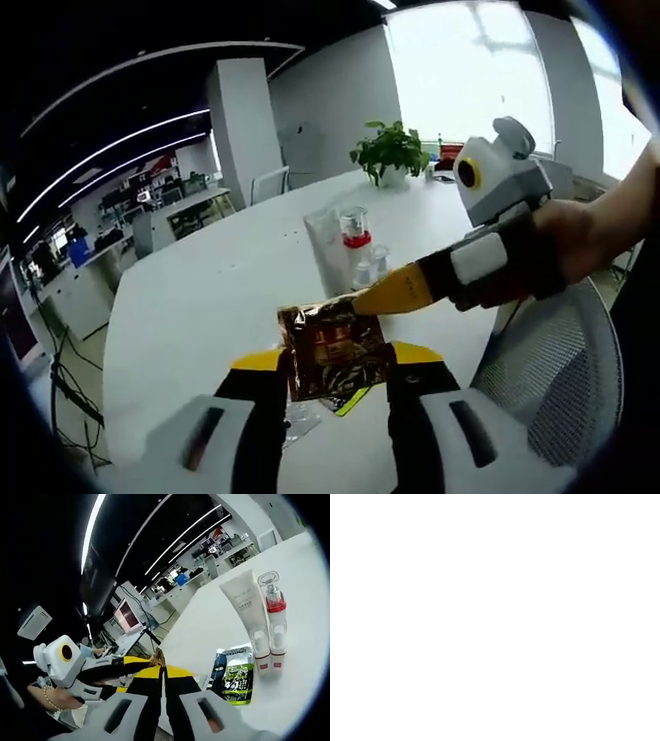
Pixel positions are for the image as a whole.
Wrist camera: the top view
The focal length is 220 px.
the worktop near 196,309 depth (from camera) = 41.6cm
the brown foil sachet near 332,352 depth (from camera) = 11.5cm
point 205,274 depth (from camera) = 54.7cm
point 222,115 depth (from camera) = 218.7cm
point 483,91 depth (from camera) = 140.3cm
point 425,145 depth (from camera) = 212.1cm
